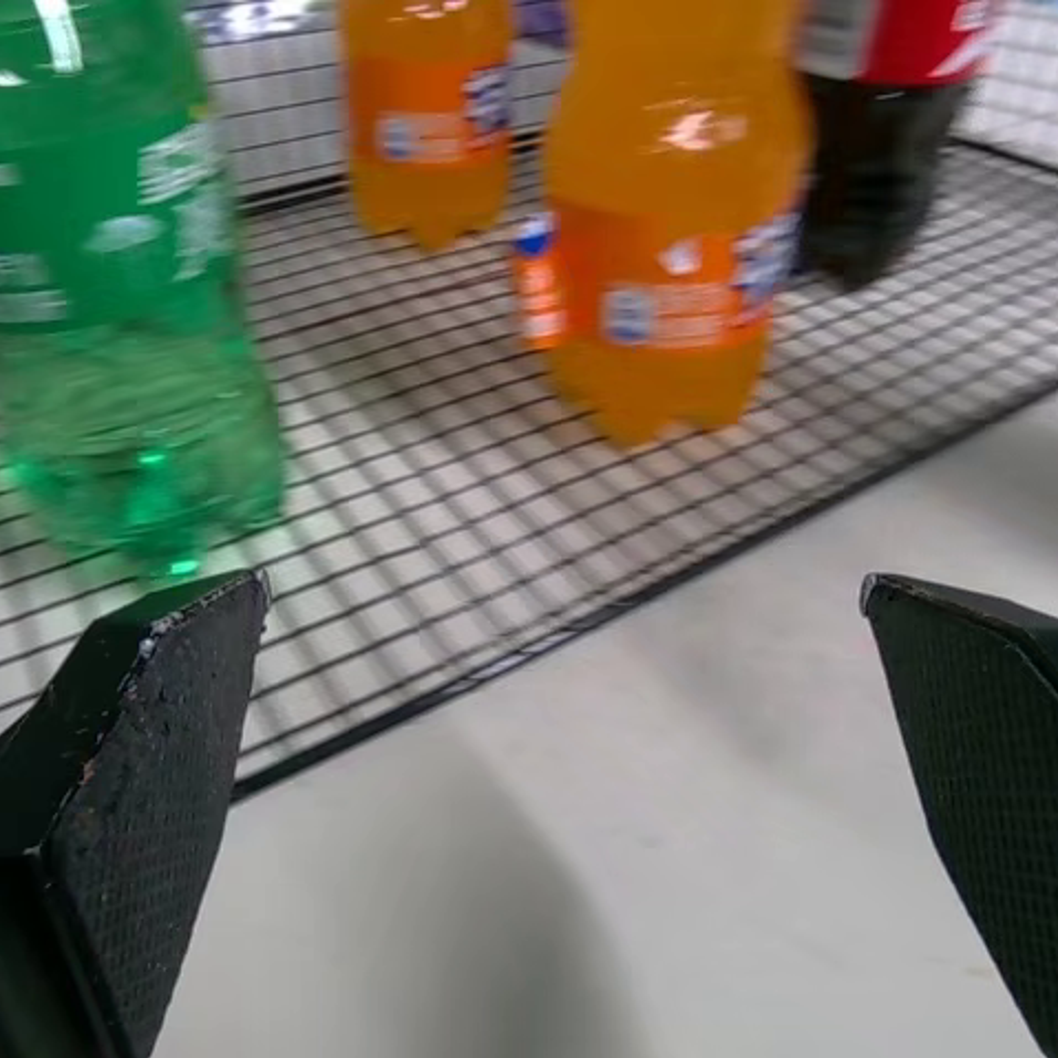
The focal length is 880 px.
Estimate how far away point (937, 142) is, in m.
0.274
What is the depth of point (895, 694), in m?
0.098
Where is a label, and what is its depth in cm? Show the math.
Location: (414, 111)
Opposite edges: (350, 111), (509, 111)
Span in pixels = 509 - 350 = 159 px
True span ≈ 5.6 cm
Distance from the camera = focal length × true span / span in pixels = 880 × 5.6 / 159 = 31.0 cm
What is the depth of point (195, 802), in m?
0.081
